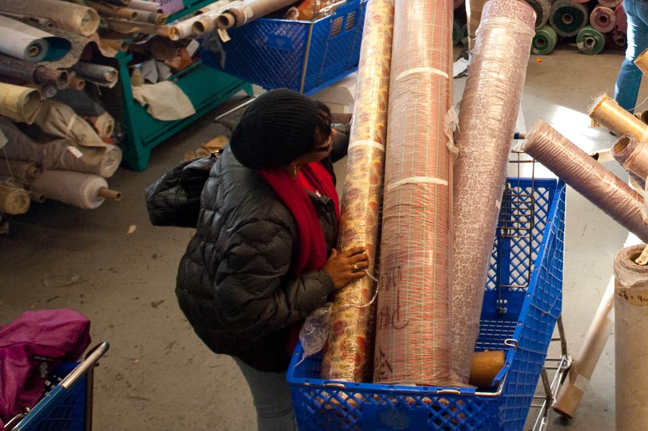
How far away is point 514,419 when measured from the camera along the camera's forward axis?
1.83 meters

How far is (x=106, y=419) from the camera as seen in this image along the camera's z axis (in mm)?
2907

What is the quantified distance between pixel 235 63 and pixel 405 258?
8.15 ft

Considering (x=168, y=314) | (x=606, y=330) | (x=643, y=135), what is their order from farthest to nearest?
(x=168, y=314) > (x=606, y=330) > (x=643, y=135)

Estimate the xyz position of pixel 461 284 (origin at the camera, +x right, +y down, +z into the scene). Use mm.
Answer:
(338, 168, 2036)

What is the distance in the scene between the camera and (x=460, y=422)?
1.69 metres

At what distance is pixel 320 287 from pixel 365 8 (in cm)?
107

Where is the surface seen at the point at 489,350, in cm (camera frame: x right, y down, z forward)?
(45, 37, 228)

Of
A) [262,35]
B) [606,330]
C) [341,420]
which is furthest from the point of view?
[262,35]

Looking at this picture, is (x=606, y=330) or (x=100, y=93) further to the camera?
(x=100, y=93)

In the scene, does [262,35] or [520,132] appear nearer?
[520,132]

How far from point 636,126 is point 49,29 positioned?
8.75 feet

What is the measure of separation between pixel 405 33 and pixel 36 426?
133 centimetres

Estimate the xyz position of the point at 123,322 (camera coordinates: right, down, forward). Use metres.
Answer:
(-0.78, 0.41, 3.39)

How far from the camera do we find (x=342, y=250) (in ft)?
6.61

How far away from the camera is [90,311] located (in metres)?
3.48

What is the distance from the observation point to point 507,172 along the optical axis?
2.29m

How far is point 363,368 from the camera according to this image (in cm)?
195

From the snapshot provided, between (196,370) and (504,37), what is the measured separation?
1.61 meters

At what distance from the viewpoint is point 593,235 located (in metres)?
3.46

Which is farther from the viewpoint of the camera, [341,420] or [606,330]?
[606,330]

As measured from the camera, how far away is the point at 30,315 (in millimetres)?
1886

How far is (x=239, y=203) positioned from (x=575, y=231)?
208 cm
